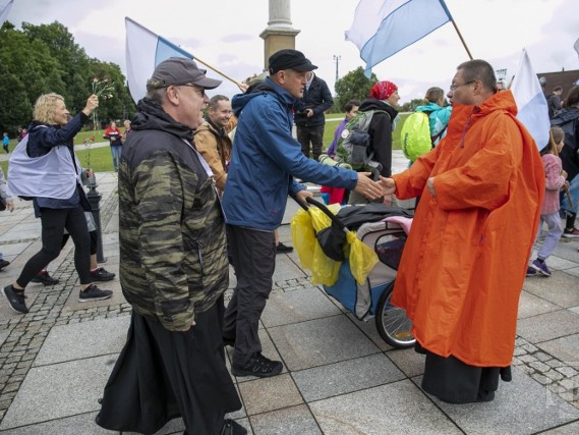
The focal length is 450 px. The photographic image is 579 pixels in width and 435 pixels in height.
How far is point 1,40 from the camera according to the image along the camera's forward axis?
177 feet

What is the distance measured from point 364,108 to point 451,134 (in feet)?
7.25

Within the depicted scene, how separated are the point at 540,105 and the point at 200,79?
4.12 meters

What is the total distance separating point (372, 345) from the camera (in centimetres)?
354

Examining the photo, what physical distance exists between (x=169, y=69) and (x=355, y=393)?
2.26m

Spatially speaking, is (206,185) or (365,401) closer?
(206,185)

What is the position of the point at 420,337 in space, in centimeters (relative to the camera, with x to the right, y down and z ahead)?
(78, 71, 265)

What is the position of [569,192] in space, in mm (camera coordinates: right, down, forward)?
(3912, -356, 6253)

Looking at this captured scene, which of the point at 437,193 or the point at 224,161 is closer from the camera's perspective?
the point at 437,193

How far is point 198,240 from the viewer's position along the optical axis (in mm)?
2133

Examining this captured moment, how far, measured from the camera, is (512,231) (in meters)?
2.49

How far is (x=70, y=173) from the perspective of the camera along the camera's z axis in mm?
4456

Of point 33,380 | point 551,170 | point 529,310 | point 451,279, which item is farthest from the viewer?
point 551,170

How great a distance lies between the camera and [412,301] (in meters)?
2.83

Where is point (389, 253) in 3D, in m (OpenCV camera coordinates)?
(0.74, 0.27, 3.34)

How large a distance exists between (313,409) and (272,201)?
4.44 feet

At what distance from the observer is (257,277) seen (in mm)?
3106

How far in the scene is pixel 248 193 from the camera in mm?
2999

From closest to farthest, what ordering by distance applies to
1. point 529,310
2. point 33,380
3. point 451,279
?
point 451,279, point 33,380, point 529,310

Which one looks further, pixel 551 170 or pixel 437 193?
pixel 551 170

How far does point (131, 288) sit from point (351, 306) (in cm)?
176

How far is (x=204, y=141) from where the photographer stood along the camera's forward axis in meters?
4.39

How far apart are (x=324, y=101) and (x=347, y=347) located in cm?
671
